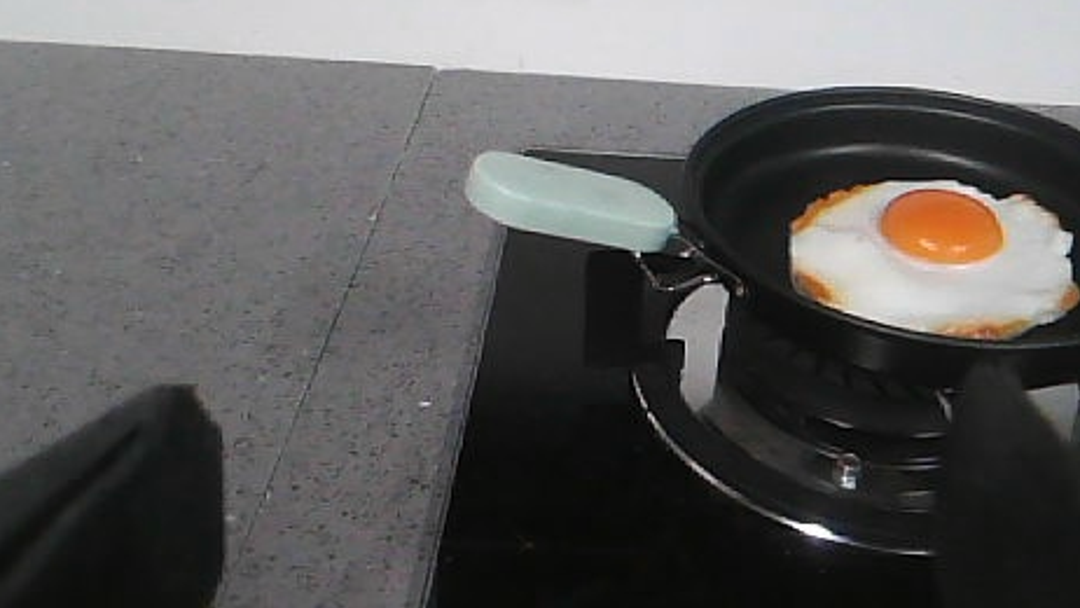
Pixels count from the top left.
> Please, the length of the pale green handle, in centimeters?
approx. 6.4 centimeters
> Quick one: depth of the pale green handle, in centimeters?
approx. 32.0 centimeters
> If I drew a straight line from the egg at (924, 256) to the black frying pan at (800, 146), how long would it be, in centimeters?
approx. 9.1 centimeters
